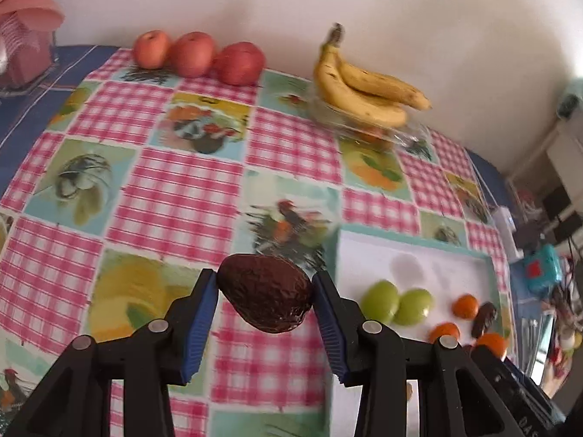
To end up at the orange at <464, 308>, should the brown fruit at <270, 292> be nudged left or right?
right

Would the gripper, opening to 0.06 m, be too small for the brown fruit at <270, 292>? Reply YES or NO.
NO

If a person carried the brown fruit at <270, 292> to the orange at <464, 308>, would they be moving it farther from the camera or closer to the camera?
farther

